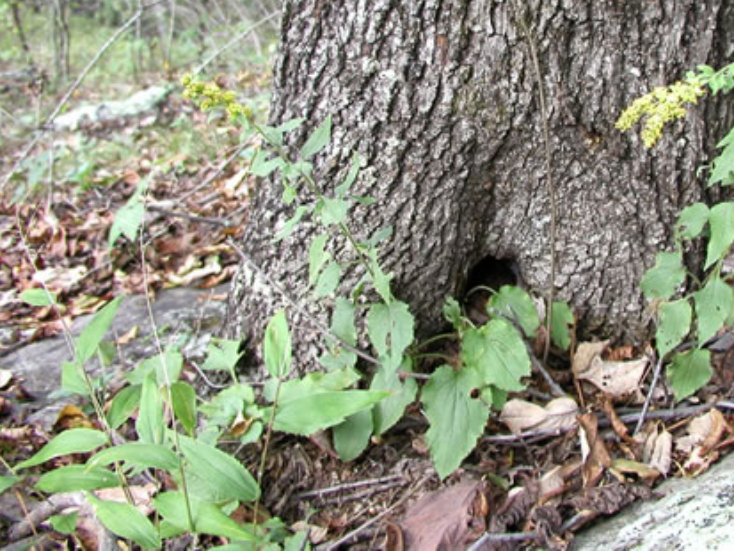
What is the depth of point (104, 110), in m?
2.42
